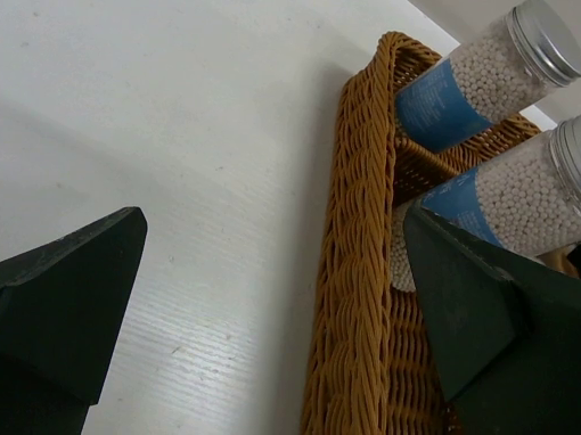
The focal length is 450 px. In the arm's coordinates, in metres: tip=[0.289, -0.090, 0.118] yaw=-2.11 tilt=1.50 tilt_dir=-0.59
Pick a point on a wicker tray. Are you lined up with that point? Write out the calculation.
Wicker tray: at (371, 375)
Going straight down, the gripper lands at: (157, 301)
Error right in the picture ≈ 0.083 m
Error up in the picture ≈ -0.035 m
Picture right, in the arm's axes = (cos(yaw), sin(yaw)) = (cos(-2.11), sin(-2.11)) = (-0.513, -0.858)
Picture up, in the arm's axes = (-sin(yaw), cos(yaw)) = (0.858, -0.513)
Move = error right × picture right + error up × picture up = 0.083 × (-0.513, -0.858) + (-0.035) × (0.858, -0.513) = (-0.073, -0.053) m
New position = tip + move = (0.289, -0.090) + (-0.073, -0.053) = (0.216, -0.143) m
Length of the move = √((-0.073)² + (-0.053)²) = 0.090 m
Lined up (within 0.02 m)? 0.090 ≥ 0.02, so no
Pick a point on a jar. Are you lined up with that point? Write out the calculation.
Jar: at (526, 56)
Going straight down, the gripper lands at: (157, 301)
Error right in the picture ≈ 0.144 m
Error up in the picture ≈ 0.128 m
Picture right, in the arm's axes = (cos(yaw), sin(yaw)) = (cos(-2.11), sin(-2.11)) = (-0.513, -0.858)
Picture up, in the arm's axes = (-sin(yaw), cos(yaw)) = (0.858, -0.513)
Move = error right × picture right + error up × picture up = 0.144 × (-0.513, -0.858) + 0.128 × (0.858, -0.513) = (0.036, -0.189) m
New position = tip + move = (0.289, -0.090) + (0.036, -0.189) = (0.325, -0.279) m
Length of the move = √(0.036² + (-0.189)²) = 0.192 m
Lined up (within 0.02 m)? 0.192 ≥ 0.02, so no
